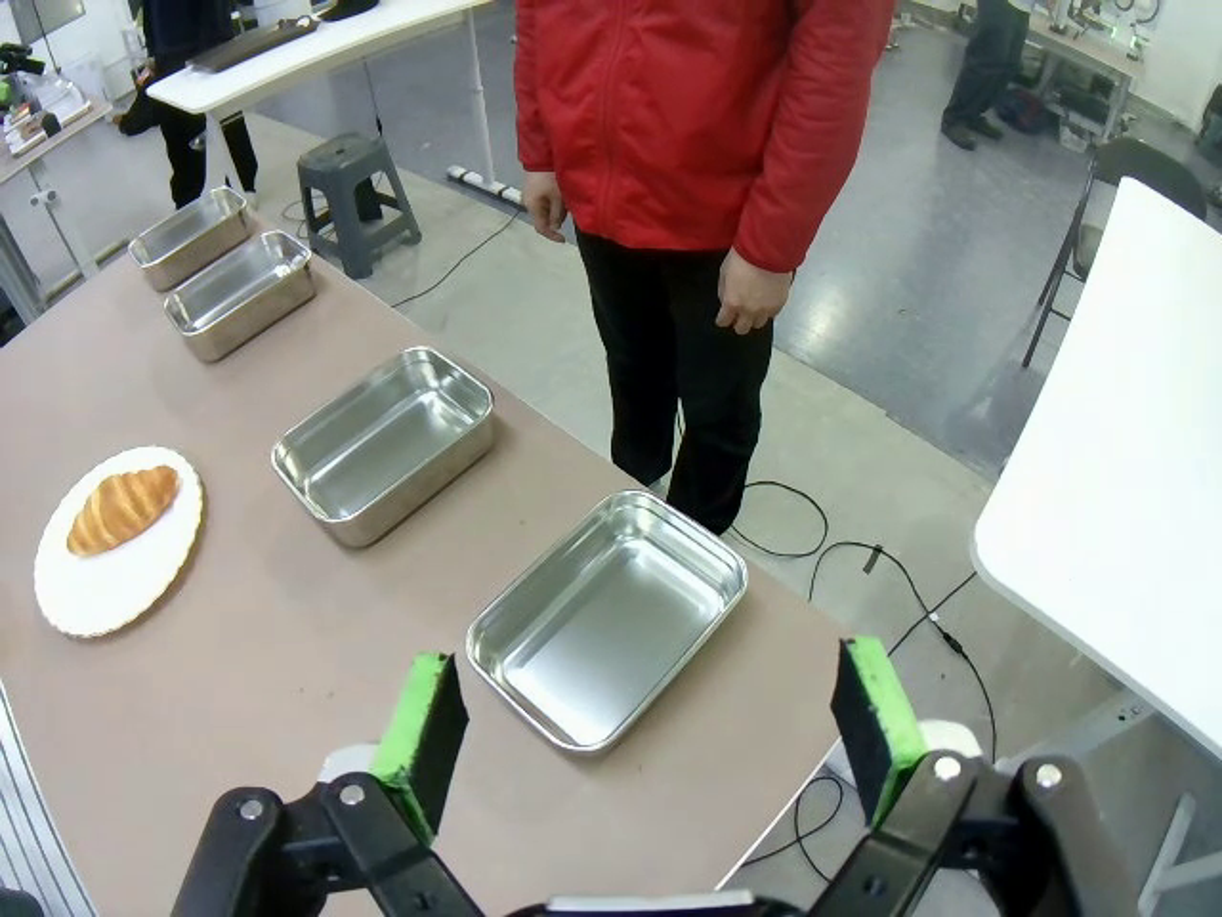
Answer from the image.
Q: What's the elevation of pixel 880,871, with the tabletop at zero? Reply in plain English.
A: Its height is 391 millimetres.
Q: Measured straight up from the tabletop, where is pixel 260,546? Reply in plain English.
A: It's 0 millimetres up.
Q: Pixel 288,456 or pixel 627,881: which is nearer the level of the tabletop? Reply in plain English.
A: Pixel 627,881 is lower.
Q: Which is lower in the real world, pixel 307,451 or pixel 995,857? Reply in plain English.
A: It's pixel 307,451.
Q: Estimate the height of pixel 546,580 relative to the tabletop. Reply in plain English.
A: Its height is 34 millimetres.
